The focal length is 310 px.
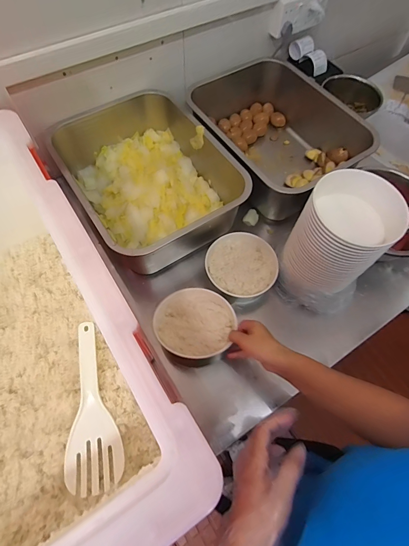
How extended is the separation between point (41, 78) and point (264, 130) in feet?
1.948

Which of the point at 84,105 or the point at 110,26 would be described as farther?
the point at 84,105

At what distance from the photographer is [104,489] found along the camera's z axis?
488mm

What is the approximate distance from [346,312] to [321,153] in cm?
47.7

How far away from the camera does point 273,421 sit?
0.380m

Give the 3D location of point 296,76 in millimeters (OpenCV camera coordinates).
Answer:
(255, -547, 869)

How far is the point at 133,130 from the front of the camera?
859 millimetres

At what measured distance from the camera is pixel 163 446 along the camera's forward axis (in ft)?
1.028

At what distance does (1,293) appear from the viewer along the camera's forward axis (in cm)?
64.3

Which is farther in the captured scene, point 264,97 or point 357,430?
point 264,97

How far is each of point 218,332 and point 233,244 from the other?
0.223 m

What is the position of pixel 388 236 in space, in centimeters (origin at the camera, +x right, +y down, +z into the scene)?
(33.5, -6.7, 57.0)

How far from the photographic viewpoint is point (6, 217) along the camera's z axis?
0.630m

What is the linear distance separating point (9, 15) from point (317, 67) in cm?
81.1

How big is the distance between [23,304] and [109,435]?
0.305m

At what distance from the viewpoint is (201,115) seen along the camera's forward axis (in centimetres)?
77.8

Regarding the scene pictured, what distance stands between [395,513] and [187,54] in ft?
3.181

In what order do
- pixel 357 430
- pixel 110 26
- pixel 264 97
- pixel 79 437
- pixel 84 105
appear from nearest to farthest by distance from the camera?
pixel 357 430 < pixel 79 437 < pixel 110 26 < pixel 84 105 < pixel 264 97

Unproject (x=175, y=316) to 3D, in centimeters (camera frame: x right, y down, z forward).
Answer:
(-6.2, 9.2, 66.1)

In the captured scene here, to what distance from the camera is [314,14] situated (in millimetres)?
891

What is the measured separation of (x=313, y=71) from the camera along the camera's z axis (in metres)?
0.957

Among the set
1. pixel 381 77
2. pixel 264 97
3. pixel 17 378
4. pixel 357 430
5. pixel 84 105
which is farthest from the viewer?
pixel 381 77

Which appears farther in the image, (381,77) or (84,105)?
(381,77)
